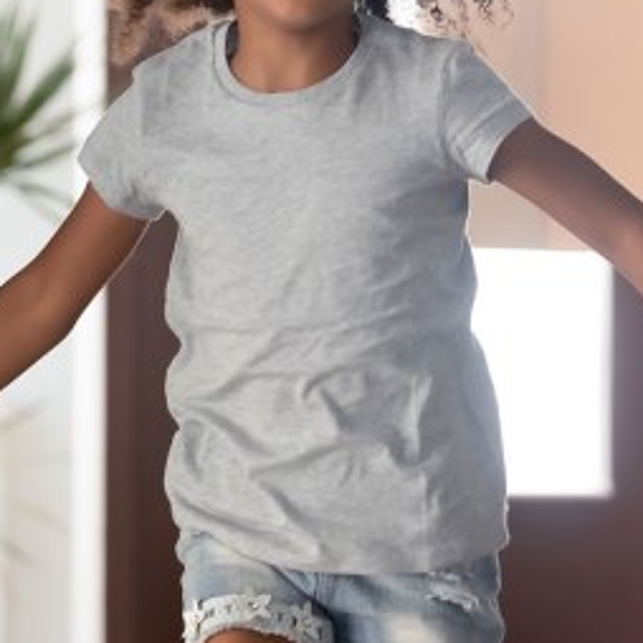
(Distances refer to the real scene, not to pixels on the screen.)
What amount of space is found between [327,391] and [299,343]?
0.05 m

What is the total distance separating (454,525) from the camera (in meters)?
3.87

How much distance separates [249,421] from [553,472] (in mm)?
4145

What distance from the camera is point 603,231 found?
3.83 m

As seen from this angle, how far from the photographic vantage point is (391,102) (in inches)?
153

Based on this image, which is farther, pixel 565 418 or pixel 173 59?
pixel 565 418

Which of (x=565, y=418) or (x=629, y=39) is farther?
(x=565, y=418)

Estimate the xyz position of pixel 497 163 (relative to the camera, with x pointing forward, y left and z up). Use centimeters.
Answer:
(388, -13, 12)

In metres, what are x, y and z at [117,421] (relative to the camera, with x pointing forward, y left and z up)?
(8.01, 0.31, -0.15)

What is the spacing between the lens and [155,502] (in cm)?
801

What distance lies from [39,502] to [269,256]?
360cm

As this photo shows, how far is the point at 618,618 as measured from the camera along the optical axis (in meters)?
7.94

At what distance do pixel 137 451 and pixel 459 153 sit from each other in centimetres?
418

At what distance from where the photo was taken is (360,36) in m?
4.02

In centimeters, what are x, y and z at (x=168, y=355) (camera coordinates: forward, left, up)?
(799, 23, -5)

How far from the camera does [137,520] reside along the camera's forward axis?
8.00 m

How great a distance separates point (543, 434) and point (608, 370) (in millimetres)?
146

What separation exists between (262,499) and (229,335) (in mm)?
150

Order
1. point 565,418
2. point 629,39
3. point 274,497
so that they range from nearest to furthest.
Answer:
point 274,497, point 629,39, point 565,418

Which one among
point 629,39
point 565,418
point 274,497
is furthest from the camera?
point 565,418

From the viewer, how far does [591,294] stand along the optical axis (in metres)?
7.95

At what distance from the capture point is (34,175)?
7474 mm

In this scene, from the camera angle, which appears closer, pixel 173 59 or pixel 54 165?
pixel 173 59
